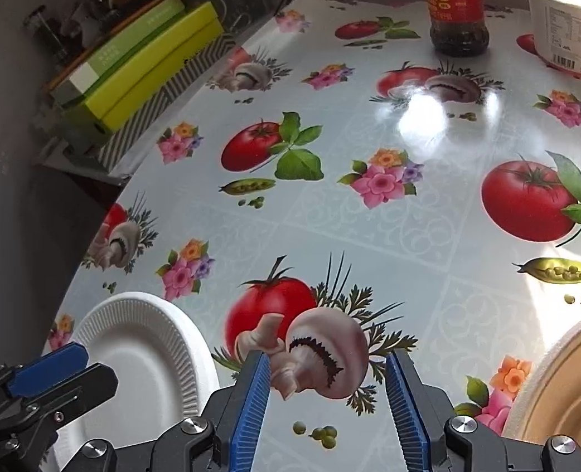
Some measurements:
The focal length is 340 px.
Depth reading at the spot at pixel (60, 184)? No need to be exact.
0.93 metres, roughly.
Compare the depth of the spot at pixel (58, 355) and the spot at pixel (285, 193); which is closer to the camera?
I'd say the spot at pixel (58, 355).
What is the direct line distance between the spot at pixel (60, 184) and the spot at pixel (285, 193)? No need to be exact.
The distance is about 1.01 metres.
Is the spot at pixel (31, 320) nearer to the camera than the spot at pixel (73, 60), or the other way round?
I'd say the spot at pixel (73, 60).
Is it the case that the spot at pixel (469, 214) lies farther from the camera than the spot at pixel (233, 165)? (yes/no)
no
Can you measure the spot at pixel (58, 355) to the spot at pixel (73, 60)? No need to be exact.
My estimate is 0.92 metres.
